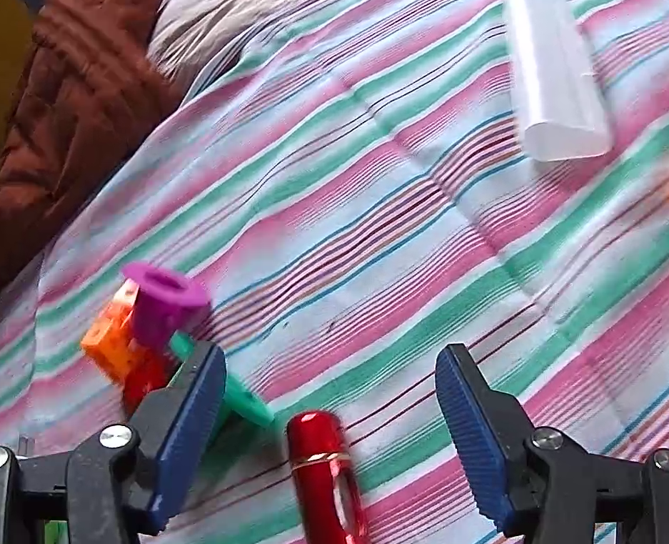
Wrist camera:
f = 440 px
Of the point at (601,36) and the point at (36,520), the one with the larger depth is the point at (601,36).
In camera coordinates, the point at (45,114) has a depth of 40.0 cm.
The 3D distance between the point at (566,359) and the point at (601,36) comes to 24.0 cm.
The photo places the point at (400,231) at a depth of 23.6 cm.
Relative to the camera, the point at (478,308) sits at a depth of 19.6 cm.
Comparing the point at (652,103) and the point at (566,359), the smaller distance from the camera belongs to the point at (566,359).
The real-world distance between the point at (400,231) and the point at (652,103) is approximately 17.9 cm.
